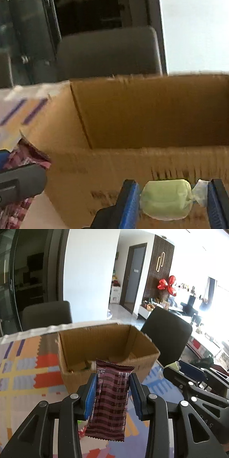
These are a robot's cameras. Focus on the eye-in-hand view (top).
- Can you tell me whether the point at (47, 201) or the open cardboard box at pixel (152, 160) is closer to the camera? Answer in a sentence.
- The nearer one is the open cardboard box at pixel (152, 160).
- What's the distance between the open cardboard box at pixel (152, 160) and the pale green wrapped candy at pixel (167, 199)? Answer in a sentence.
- My estimate is 10.1 centimeters.
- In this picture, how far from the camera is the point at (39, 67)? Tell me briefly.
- Roughly 192.4 centimeters.
